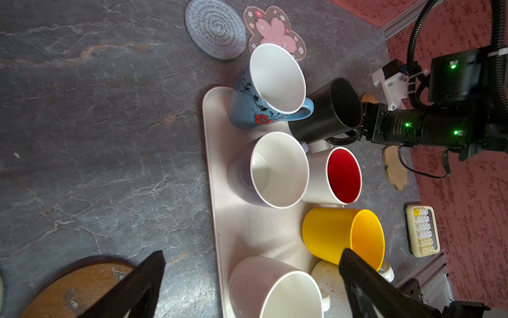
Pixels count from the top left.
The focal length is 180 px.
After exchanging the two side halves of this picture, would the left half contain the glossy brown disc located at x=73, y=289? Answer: no
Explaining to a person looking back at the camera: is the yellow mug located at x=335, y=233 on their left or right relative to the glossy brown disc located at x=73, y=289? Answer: left
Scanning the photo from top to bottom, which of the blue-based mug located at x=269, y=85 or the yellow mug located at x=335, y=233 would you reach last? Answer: the yellow mug
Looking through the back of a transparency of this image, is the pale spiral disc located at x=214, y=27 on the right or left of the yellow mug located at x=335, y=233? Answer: right
